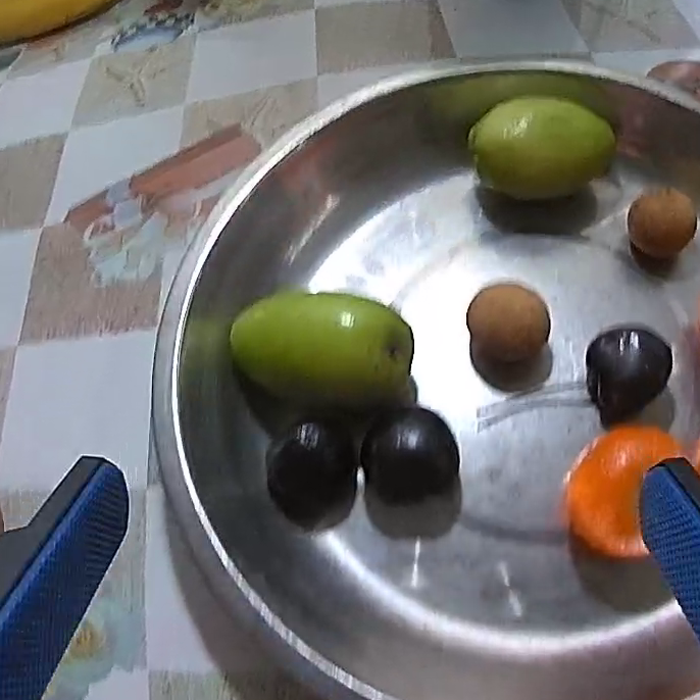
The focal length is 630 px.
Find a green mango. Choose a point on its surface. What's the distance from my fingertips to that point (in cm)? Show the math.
Where the fingertips would meet: pixel (384, 458), depth ≈ 12.9 cm
Green mango: pixel (321, 351), depth ≈ 17.8 cm
Forward = object depth - fingertip depth = 17.8 - 12.9 = 4.9 cm
Right of the fingertips ≈ -1.7 cm
Down from the fingertips ≈ -1.8 cm
Distance = sqrt(forward^2 + right^2 + down^2) = sqrt(4.9^2 + (-1.7)^2 + (-1.8)^2) = 5.5 cm
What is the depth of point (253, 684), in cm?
15.6
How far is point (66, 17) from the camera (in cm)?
34.3
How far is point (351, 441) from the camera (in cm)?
18.5
